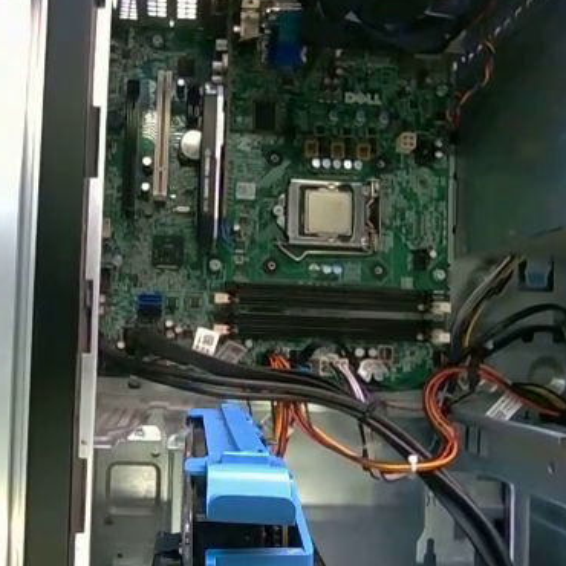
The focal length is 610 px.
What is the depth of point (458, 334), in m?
0.411
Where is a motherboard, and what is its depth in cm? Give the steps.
Location: (280, 176)
Endpoints: (271, 350), (286, 9)
Size in pixels = sqrt((286 - 271)^2 + (350 - 9)^2) = 341 px
Physical size ≈ 22.2 cm
Depth = focal length * physical size / size in pixels = 610 * 22.2 / 341 = 39.7 cm
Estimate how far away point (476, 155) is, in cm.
40.4
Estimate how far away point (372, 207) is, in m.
0.417
